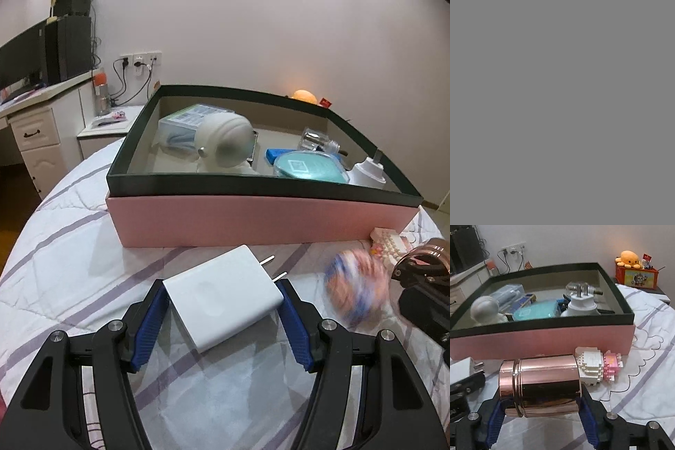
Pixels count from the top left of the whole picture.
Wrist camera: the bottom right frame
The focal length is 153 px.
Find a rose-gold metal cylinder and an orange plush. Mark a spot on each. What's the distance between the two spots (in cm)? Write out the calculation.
Rose-gold metal cylinder: pixel (541, 385), depth ≈ 9.5 cm
Orange plush: pixel (629, 258), depth ≈ 79.8 cm
Offset in the image plane ≈ 91.3 cm
Depth offset = 79.8 − 9.5 = 70.3 cm
Distance = √(offset in the image plane² + depth offset²) = √(91.3² + 70.3²) = 115.2 cm
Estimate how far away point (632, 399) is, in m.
0.131
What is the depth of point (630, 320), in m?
0.142
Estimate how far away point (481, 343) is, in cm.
19.8
